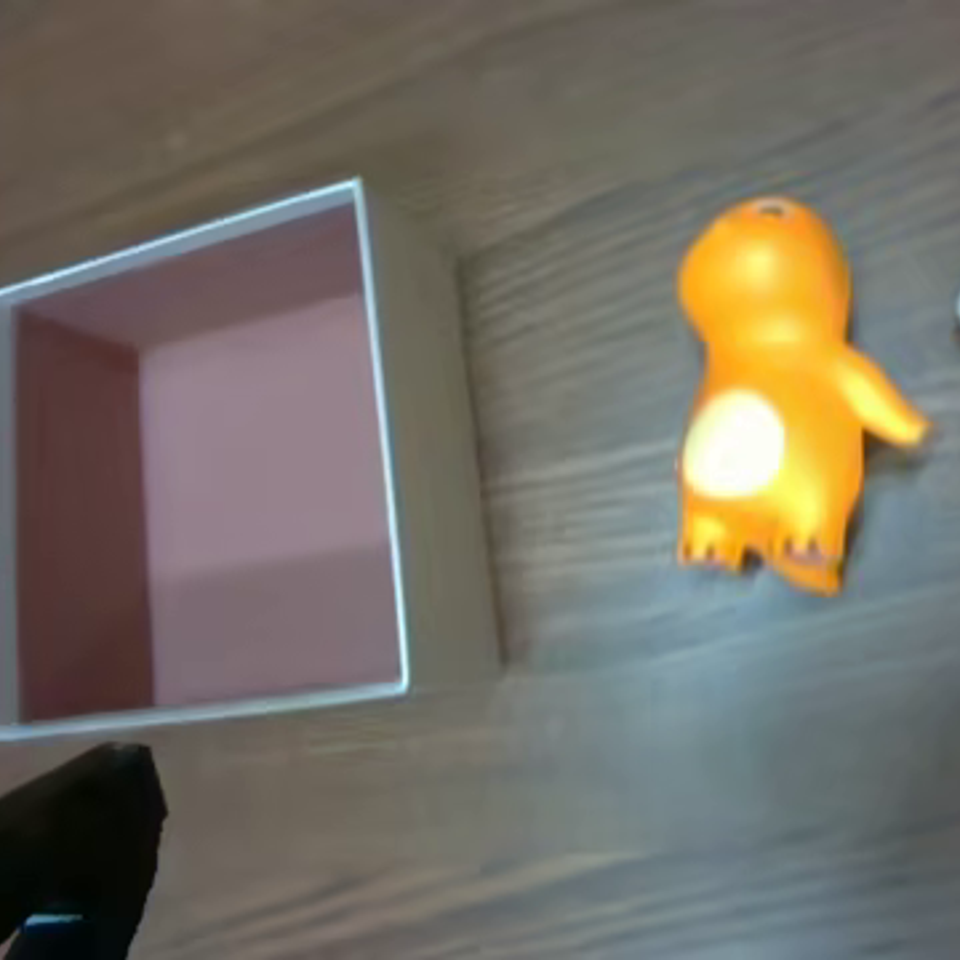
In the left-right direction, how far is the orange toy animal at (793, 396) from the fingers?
right: 8.0 cm

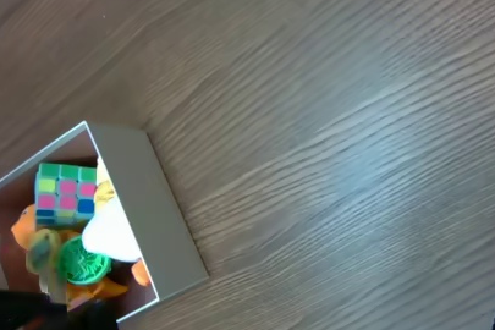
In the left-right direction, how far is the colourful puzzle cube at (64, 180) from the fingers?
left: 25.8 cm

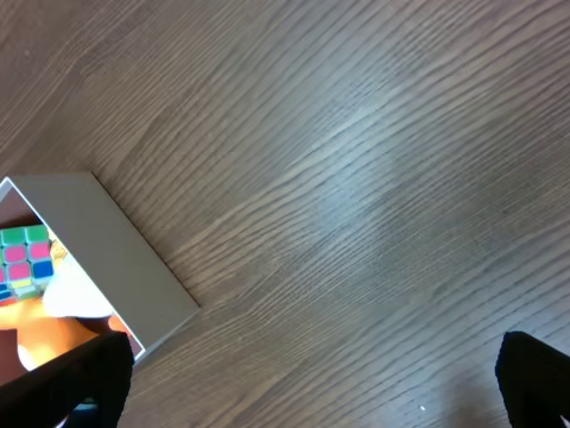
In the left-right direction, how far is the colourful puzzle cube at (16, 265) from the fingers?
left: 28.3 cm

